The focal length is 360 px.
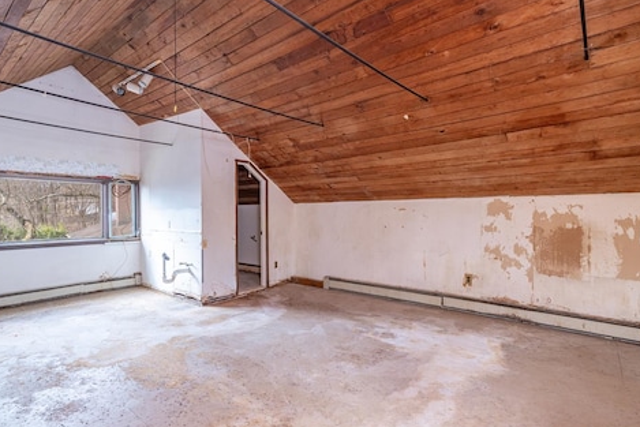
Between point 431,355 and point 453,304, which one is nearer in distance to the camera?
point 431,355

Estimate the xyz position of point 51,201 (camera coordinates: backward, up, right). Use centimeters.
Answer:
(-509, 19, -404)

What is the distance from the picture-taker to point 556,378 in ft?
10.00

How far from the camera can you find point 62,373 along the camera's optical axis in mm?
2789

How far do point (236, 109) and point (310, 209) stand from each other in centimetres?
245

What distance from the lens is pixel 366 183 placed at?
207 inches

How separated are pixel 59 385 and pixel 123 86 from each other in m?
3.68

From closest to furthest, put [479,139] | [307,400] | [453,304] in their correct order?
1. [307,400]
2. [479,139]
3. [453,304]

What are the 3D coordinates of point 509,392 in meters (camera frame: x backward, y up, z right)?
(-2.80, -1.30, 1.36)

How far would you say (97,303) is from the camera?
487 cm

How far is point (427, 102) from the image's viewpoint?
139 inches

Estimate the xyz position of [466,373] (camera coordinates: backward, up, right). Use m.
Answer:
(-3.10, -1.30, 1.17)

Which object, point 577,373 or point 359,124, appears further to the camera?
point 359,124

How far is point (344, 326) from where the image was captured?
13.8 feet

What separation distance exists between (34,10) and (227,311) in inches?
144

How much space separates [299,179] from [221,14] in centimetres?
287

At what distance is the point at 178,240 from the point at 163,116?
76.3 inches

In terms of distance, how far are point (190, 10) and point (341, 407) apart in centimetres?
356

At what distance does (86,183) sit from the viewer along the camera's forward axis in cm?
543

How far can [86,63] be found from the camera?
4.82 metres

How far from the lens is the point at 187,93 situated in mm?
4678

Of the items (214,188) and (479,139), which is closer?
(479,139)

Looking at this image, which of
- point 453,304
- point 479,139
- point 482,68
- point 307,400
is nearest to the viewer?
point 307,400
